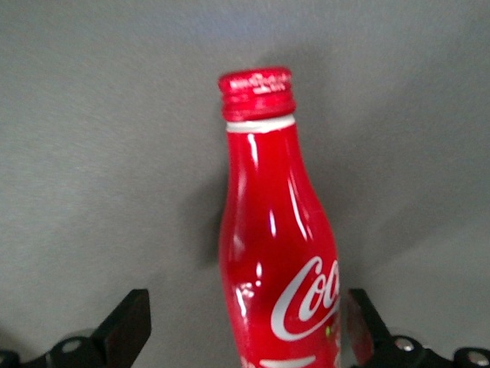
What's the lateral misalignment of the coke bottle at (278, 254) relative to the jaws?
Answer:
I'd say 1.4 cm right.
